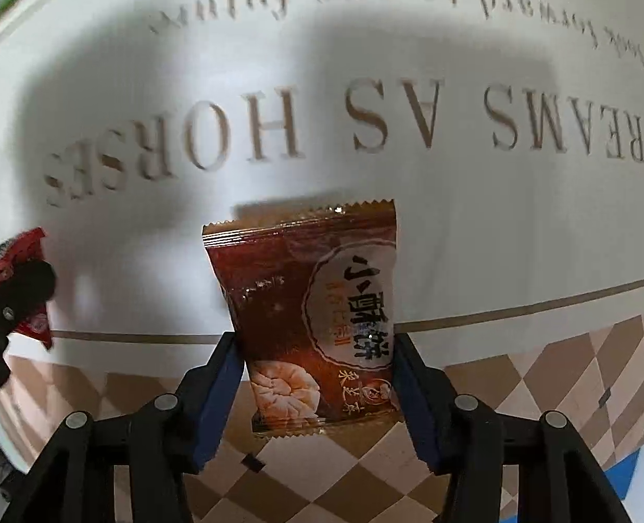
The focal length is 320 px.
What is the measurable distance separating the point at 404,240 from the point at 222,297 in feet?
0.287

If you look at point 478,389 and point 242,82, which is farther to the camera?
point 478,389

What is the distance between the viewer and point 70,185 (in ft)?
0.445

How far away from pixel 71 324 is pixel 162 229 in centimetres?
10.1

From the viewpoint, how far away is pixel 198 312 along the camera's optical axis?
14.8 centimetres

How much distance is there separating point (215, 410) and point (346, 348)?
4.8cm

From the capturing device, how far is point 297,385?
0.357ft

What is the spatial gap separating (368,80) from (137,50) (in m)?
0.119

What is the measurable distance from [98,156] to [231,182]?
8.0 cm

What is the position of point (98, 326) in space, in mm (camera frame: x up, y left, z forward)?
(-39, 132, 154)

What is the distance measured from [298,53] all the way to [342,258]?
94 millimetres

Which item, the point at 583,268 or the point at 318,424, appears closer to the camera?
the point at 318,424

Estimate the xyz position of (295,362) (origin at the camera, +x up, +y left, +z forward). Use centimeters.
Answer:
(-3.5, 0.9, 10.7)

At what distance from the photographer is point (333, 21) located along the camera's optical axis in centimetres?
11.5

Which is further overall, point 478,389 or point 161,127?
point 478,389

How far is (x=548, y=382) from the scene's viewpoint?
0.154 metres

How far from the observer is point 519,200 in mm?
130

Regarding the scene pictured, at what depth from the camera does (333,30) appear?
11.6 centimetres

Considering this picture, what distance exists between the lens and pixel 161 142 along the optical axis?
0.130 meters

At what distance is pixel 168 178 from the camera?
0.134 metres

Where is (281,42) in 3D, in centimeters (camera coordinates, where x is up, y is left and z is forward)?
(9.7, 1.8, 11.8)
